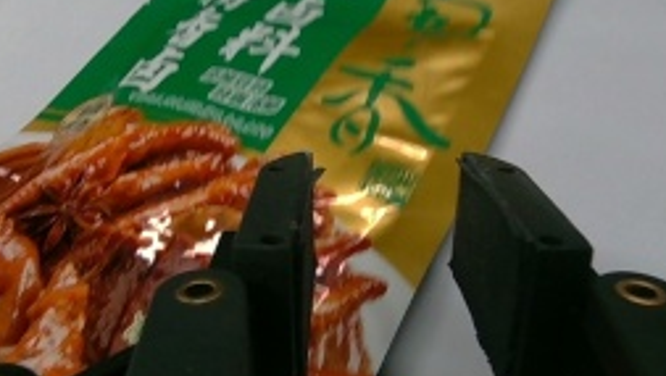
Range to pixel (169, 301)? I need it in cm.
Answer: 6.8 centimeters
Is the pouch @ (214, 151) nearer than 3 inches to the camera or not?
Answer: No
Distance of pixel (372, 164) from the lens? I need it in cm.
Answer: 16.5 centimeters
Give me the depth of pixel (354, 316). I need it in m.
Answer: 0.140 meters
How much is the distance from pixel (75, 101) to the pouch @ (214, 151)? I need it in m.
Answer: 0.075 meters
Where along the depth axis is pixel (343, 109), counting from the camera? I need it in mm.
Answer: 178 millimeters
